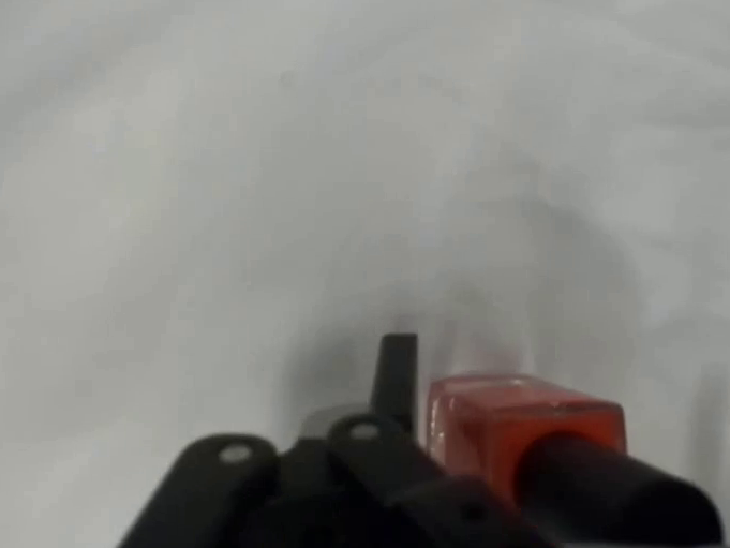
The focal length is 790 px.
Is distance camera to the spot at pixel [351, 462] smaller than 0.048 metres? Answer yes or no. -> No
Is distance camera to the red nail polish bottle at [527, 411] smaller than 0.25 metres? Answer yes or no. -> Yes
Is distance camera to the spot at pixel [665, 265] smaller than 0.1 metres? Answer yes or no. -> No
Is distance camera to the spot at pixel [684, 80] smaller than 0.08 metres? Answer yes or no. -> No
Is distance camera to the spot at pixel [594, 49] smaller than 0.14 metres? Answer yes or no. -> No
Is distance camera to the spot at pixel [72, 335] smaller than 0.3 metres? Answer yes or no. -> Yes
